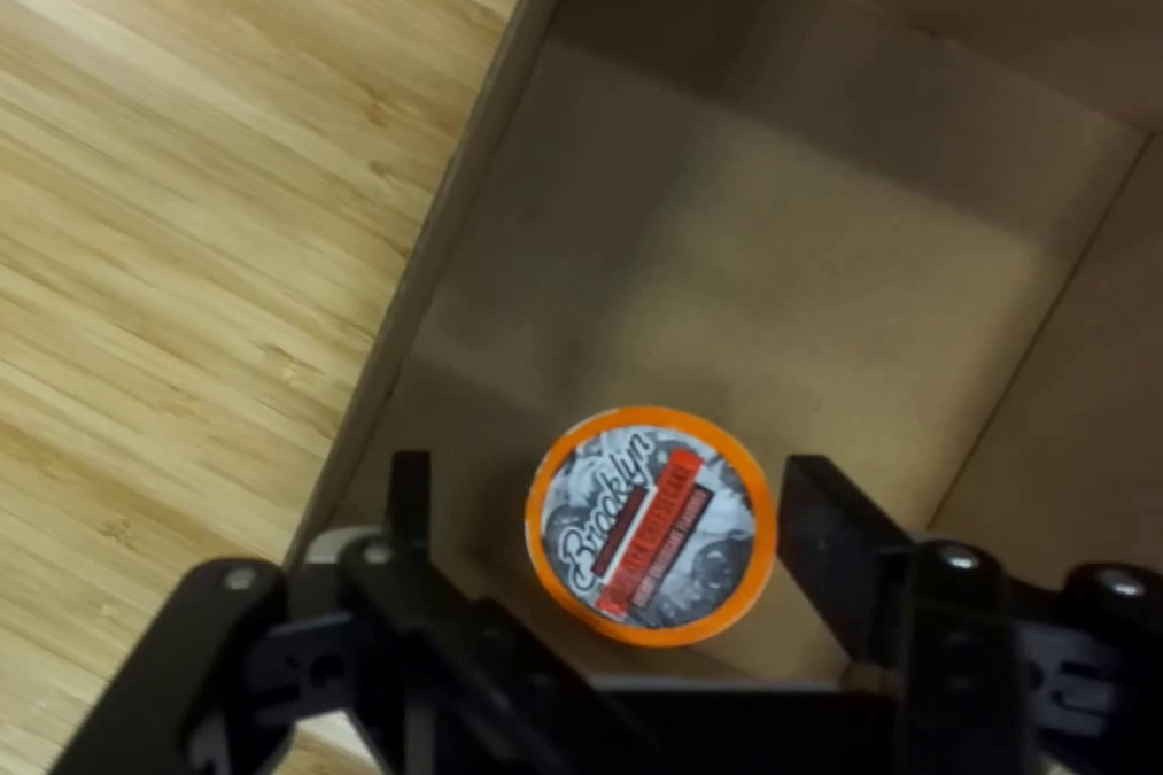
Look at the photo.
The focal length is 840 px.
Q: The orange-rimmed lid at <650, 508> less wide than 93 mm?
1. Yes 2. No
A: 1
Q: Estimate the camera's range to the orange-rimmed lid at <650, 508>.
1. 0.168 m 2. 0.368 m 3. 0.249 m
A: 1
